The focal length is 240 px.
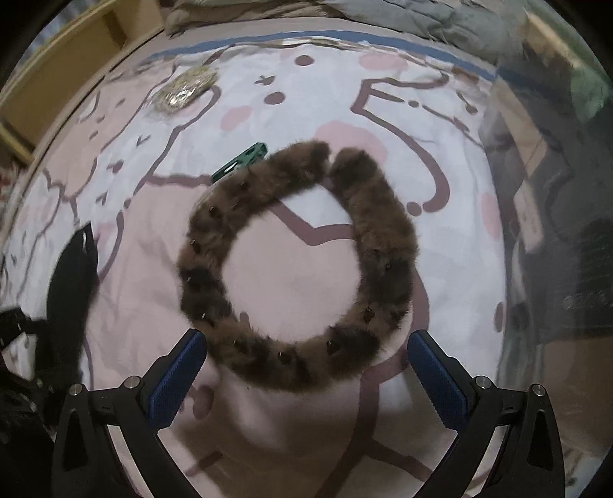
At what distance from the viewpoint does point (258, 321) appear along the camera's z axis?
0.143 m

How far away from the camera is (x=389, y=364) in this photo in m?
0.129

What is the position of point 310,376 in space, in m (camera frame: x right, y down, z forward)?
(0.001, 0.062, 0.121)

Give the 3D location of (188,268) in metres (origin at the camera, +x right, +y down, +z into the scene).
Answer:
(-0.075, 0.003, 0.134)

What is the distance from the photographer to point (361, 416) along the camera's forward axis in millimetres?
121

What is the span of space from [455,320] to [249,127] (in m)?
0.233

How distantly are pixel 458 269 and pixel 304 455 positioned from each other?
161mm

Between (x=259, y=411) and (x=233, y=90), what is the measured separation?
1.036 ft

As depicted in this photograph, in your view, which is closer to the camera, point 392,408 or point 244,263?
point 392,408

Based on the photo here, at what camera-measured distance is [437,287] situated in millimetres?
140

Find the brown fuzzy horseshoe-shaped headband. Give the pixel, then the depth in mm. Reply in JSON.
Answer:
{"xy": [295, 268], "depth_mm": 151}

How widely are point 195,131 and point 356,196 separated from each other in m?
0.189

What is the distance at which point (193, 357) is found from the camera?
0.095 m

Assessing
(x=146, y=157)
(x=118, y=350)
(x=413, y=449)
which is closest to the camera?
(x=413, y=449)

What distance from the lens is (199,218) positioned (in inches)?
5.52

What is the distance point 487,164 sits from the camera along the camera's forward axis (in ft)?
0.540

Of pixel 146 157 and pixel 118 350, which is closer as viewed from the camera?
pixel 118 350

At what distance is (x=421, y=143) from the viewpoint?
0.172 metres
